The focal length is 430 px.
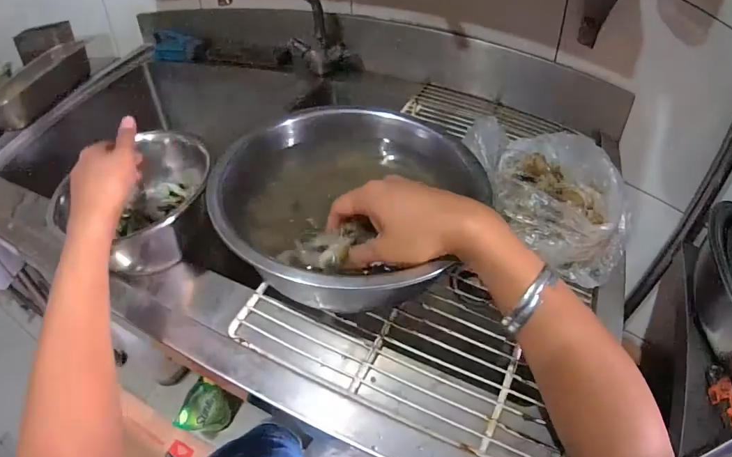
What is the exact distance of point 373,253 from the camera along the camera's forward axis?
0.379 meters

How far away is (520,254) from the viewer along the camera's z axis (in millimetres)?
330

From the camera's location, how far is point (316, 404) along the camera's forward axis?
35.4 centimetres

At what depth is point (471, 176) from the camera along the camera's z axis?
1.477 ft

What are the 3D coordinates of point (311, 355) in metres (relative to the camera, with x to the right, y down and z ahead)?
(-0.052, 0.123, 0.401)

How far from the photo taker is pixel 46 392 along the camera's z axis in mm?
229

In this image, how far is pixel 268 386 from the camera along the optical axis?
0.364 metres

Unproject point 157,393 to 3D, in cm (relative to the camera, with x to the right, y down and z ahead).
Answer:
(-64.3, 50.4, 114.6)

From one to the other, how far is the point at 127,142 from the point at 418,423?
0.386 metres

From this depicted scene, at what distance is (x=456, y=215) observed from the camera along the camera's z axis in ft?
1.079

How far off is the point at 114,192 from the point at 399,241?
0.255m

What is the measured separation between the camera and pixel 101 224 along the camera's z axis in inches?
12.68

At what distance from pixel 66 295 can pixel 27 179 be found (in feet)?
1.794

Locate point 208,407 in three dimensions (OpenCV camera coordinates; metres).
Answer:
(-0.403, 0.459, 0.983)

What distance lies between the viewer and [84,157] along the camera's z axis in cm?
36.1
